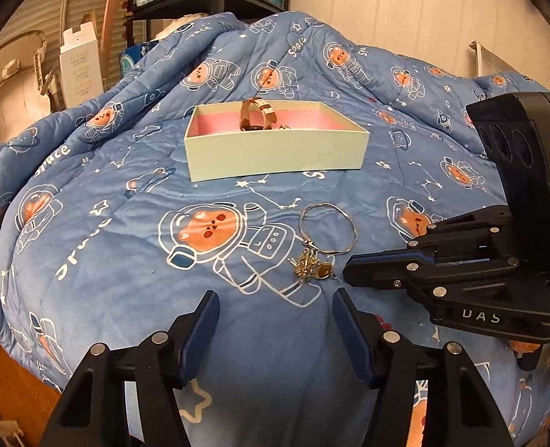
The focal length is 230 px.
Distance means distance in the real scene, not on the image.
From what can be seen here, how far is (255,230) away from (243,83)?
0.369 metres

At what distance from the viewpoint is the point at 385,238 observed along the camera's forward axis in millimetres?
181

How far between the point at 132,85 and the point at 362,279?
0.460m

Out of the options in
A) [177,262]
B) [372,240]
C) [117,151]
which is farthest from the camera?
[117,151]

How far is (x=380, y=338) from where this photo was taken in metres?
0.071

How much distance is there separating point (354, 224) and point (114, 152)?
0.330m

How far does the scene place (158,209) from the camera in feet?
0.599

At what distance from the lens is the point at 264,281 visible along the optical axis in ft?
0.461

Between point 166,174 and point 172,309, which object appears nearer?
point 172,309

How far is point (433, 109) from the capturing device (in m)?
0.438

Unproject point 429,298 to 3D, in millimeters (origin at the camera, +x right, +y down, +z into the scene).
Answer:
(72, 34, 84)

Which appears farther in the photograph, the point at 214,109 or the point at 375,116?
the point at 375,116

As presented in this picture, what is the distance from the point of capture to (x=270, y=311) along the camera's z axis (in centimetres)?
12.4

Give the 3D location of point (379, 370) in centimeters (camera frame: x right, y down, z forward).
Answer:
(3.5, 4.9, 5.9)

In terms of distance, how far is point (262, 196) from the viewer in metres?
0.207

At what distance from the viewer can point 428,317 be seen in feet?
0.394

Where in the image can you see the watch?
(259, 113)

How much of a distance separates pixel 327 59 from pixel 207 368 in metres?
0.592
